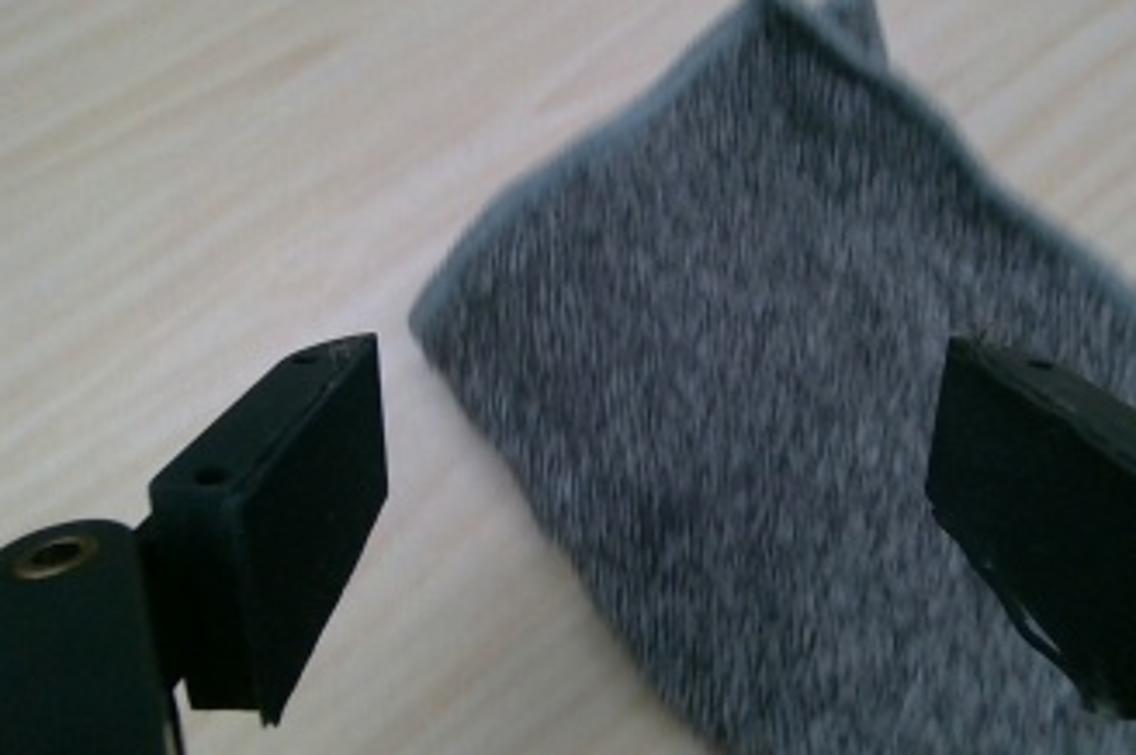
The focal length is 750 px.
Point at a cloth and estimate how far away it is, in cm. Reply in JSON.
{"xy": [690, 309], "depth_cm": 18.2}
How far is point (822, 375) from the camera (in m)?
0.174
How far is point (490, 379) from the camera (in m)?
0.180
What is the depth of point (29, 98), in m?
0.220
